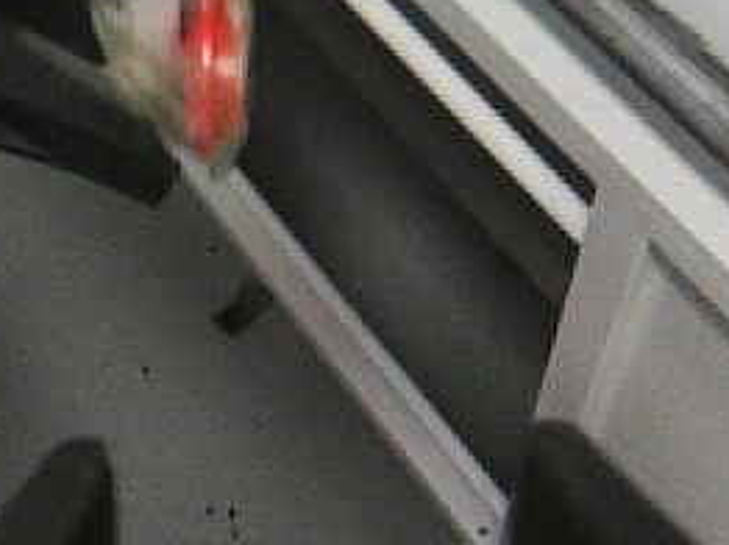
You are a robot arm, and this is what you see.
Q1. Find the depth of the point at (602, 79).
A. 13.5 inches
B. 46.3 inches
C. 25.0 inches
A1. A

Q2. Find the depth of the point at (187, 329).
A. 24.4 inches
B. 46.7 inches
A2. B

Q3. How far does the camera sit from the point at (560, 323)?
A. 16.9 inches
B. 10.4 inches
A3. A

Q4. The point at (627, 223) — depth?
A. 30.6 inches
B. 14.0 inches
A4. B

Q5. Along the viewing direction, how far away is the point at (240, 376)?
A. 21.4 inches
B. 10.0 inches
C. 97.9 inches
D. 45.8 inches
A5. D

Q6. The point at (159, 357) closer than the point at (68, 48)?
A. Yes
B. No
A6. B

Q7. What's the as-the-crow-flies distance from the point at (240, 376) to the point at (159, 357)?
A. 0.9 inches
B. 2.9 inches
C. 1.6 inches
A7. B

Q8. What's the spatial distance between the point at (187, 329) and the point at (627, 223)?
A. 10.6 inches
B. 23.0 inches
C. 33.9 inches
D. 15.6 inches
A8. C

